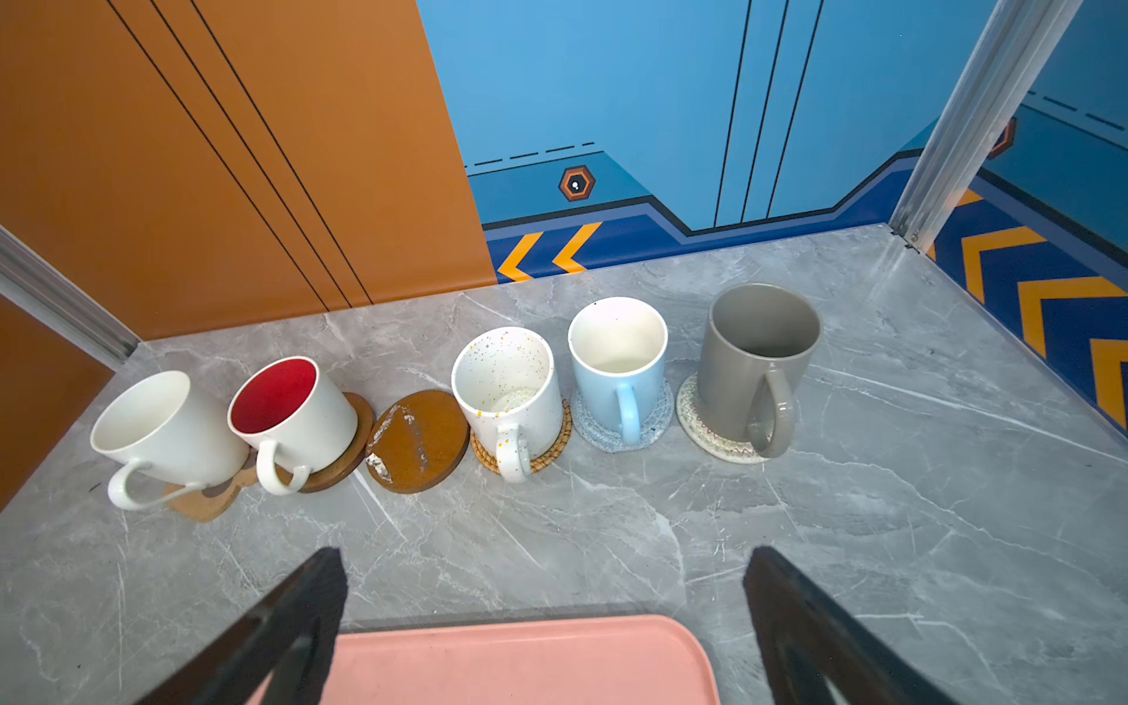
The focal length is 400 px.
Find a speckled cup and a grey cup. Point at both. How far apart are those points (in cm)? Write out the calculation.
Speckled cup: at (507, 390), depth ≈ 42.4 cm
Grey cup: at (756, 360), depth ≈ 28.6 cm
Difference across the image ≈ 19.9 cm
Depth difference = 42.4 - 28.6 = 13.8 cm
Total distance = sqrt(difference across the image^2 + depth difference^2) = sqrt(19.9^2 + 13.8^2) = 24.2 cm
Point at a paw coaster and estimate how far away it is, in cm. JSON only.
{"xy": [201, 504], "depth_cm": 41.1}
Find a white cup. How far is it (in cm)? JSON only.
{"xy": [165, 427], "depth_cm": 34.9}
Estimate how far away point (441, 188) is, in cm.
50.4
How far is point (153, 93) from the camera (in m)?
0.42
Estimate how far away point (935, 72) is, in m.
0.44
